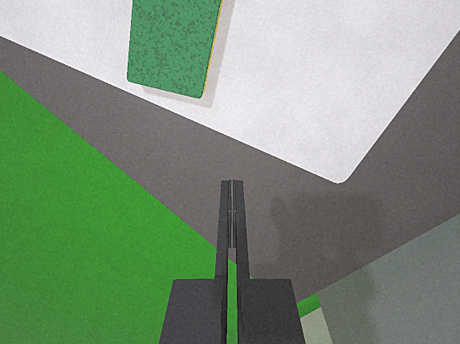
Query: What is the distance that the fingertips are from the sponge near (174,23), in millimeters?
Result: 148 millimeters
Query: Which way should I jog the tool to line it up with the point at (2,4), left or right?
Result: Left
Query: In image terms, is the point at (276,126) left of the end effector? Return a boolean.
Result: False
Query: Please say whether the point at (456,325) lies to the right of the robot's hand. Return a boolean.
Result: True
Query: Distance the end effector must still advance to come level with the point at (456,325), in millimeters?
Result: 106 millimeters
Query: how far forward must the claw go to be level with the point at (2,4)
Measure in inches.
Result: 5.7 inches
